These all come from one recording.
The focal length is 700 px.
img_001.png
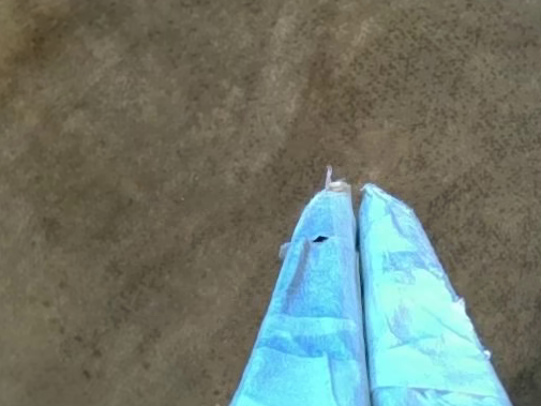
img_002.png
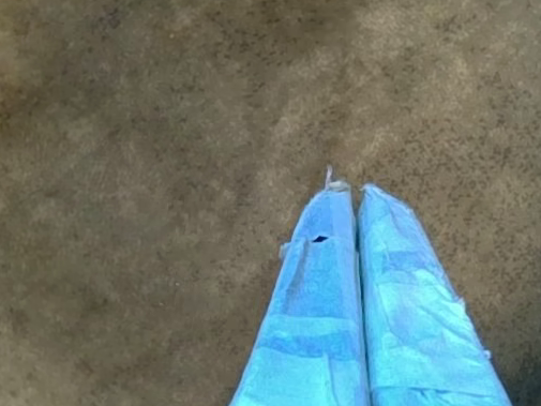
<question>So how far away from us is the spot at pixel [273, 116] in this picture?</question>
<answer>52.2 centimetres</answer>
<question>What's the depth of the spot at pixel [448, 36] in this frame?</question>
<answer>50.7 centimetres</answer>
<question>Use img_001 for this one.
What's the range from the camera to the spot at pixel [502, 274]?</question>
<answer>59.0 centimetres</answer>
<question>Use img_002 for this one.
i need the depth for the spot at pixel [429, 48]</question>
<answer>50.9 centimetres</answer>
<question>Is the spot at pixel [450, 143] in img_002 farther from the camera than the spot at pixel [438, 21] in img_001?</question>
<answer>No</answer>
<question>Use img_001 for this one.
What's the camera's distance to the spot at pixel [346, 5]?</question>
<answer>60.2 centimetres</answer>
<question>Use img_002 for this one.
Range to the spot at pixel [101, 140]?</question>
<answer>53.0 centimetres</answer>
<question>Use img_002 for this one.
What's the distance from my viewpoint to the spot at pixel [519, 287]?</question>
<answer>53.7 centimetres</answer>
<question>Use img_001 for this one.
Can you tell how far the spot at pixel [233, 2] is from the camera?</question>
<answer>60.5 centimetres</answer>
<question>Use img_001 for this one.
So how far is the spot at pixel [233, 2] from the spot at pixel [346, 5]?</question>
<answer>9.8 centimetres</answer>
